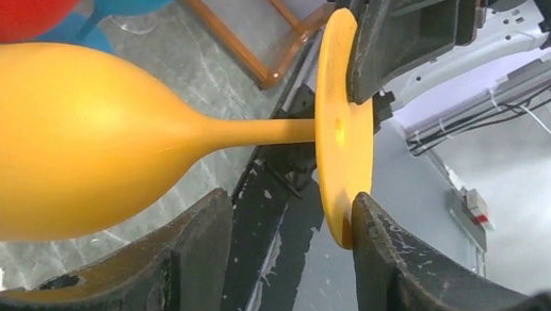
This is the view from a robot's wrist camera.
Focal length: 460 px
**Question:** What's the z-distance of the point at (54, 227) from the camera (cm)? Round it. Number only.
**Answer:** 17

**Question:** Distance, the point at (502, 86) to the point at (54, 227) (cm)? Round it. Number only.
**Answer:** 81

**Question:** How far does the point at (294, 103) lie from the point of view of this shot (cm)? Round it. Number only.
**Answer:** 66

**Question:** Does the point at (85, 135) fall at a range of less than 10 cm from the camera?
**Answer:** Nope.

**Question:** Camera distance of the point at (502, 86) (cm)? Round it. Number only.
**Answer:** 79

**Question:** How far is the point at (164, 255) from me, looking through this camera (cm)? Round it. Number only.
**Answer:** 9

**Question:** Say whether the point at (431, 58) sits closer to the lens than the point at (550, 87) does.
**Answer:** Yep.

